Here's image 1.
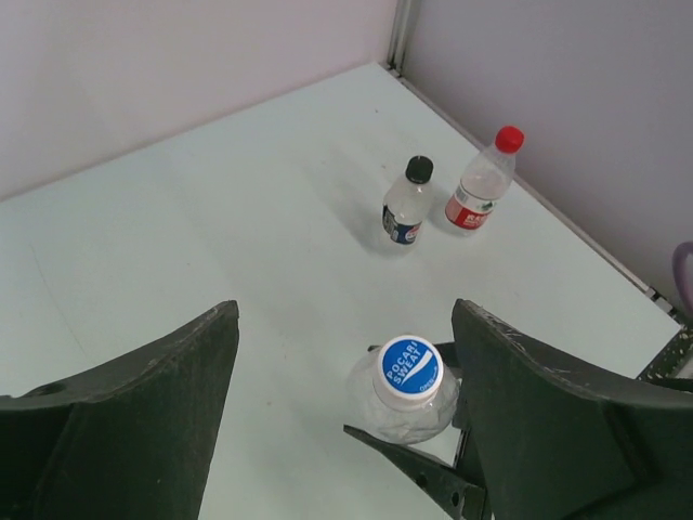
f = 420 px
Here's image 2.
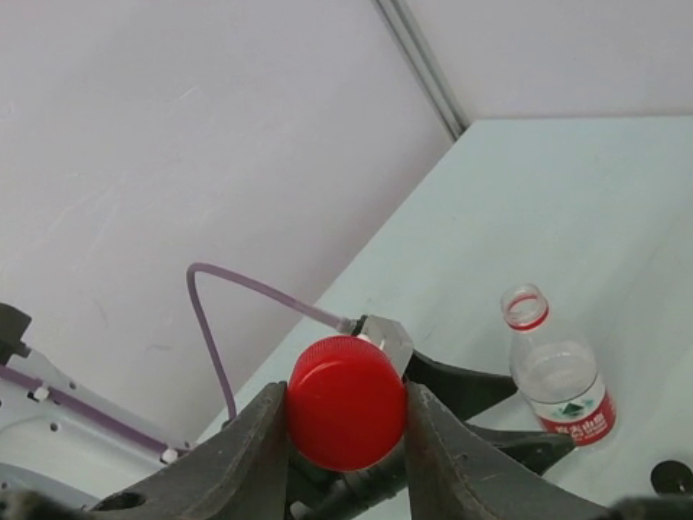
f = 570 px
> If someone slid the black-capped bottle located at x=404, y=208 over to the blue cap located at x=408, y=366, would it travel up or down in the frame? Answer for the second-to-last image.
down
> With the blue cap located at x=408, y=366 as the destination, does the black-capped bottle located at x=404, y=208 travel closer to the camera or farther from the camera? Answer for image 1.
closer
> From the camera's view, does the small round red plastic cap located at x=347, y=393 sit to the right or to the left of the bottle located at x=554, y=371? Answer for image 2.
left
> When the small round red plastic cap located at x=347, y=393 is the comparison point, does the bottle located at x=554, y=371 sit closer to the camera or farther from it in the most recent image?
farther
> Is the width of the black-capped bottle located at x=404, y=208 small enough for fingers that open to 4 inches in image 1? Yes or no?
yes
